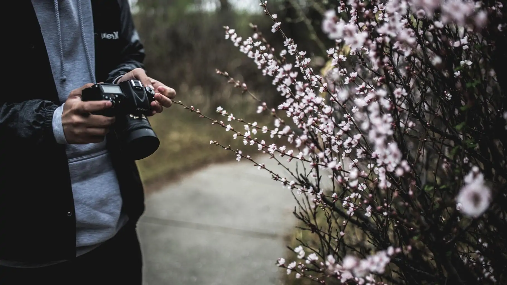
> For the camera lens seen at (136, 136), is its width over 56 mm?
Yes
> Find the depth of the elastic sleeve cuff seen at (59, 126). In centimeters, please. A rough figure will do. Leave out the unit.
90
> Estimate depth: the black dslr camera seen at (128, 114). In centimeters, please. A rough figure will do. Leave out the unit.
96
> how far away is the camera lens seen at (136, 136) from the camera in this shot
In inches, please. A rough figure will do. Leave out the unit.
37
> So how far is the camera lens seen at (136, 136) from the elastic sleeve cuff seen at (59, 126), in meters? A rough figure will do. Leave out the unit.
0.13
